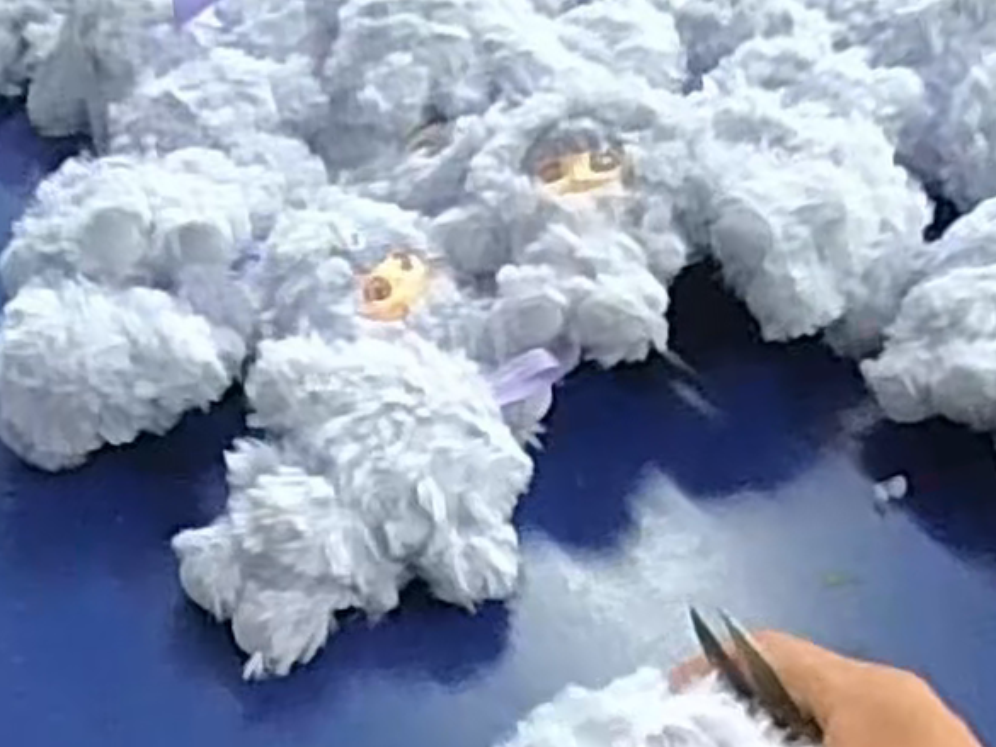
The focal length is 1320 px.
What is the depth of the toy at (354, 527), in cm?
49.2
